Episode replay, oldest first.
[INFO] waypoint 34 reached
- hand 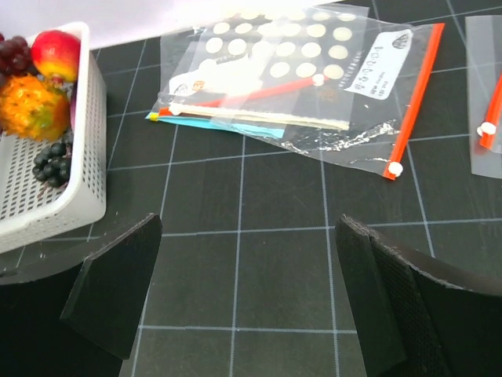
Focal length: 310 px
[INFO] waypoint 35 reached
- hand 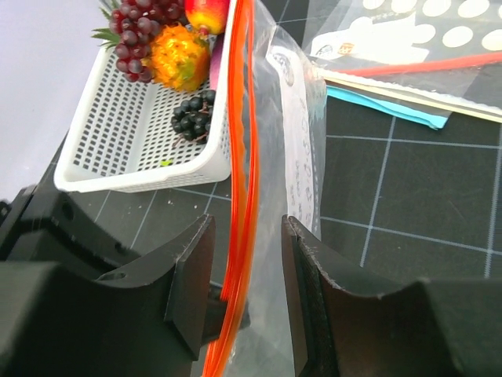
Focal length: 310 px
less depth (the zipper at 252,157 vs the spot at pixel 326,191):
zipper at 252,157
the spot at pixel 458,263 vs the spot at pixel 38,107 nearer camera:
spot at pixel 458,263
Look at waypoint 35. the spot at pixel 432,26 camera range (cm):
38
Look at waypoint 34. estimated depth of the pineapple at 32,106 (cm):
44
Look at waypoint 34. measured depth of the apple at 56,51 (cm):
44
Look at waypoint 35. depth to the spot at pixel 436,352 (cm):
3
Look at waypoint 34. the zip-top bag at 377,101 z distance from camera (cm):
41
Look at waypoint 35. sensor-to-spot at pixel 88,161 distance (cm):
46
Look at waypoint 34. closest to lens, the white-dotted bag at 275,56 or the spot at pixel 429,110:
spot at pixel 429,110
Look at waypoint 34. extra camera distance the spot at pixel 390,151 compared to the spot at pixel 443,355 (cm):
31
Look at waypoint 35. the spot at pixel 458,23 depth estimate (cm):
37
